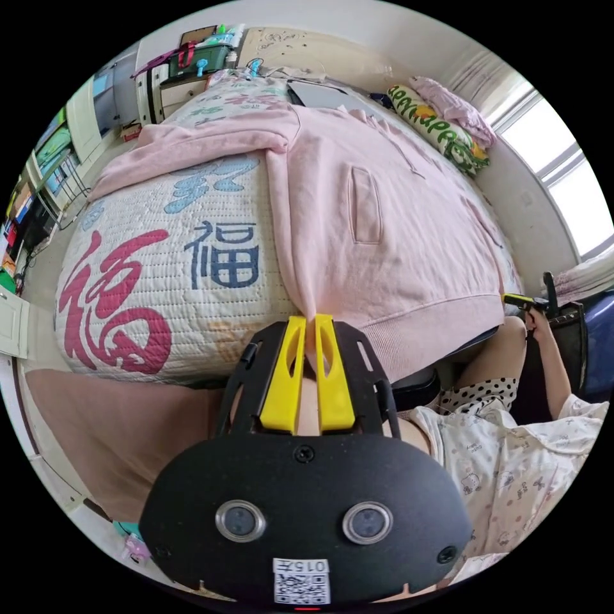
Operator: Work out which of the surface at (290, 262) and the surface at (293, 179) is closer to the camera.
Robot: surface at (290, 262)
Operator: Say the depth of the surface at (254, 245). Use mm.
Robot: 283
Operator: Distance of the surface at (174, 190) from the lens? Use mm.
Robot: 274
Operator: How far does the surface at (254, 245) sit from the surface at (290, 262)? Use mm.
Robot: 70
